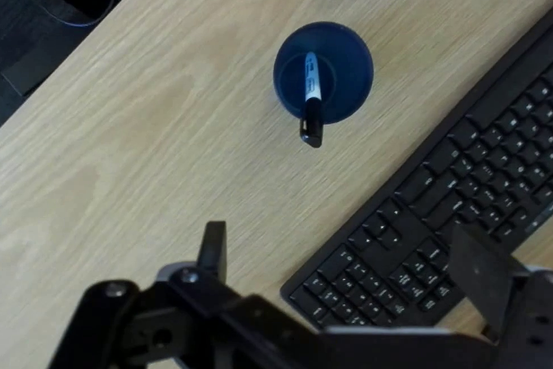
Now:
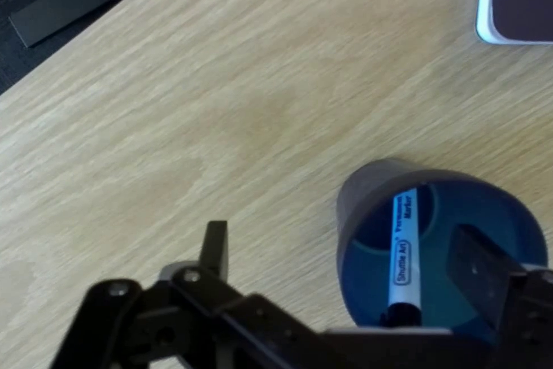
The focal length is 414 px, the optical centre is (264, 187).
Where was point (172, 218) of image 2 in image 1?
[183, 115]
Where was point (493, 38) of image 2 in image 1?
out of view
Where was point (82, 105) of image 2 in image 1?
[117, 52]
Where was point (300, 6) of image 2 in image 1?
out of view
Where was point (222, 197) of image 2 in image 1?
[211, 94]
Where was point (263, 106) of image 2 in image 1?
[225, 32]
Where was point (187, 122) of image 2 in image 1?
[182, 50]
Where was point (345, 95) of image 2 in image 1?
[272, 16]
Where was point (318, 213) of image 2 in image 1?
[272, 93]
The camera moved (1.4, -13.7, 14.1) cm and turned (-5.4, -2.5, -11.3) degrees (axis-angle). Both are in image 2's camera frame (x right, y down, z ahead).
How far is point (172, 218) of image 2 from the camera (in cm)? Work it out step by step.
Same point in image 1: (183, 115)
Lens distortion: small
Without the rotation = (183, 115) rotated by (5.4, 2.5, 11.3) degrees = (220, 62)
Shift in y = 62 - 218 = -156 px
Pixels from centre = 62 - 187 = -125 px
Depth = (focal length × move down - pixels from centre × move ahead) / shift = (414 × (-13.7) - (-125) × 14.1) / (-156) = (-5671.8 - (-1762.5)) / (-156) = -3909.3 / (-156) = 25.1 cm
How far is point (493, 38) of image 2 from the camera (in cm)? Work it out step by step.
Same point in image 1: out of view, so can't triangulate
Depth by eye ≈ 20.7 cm
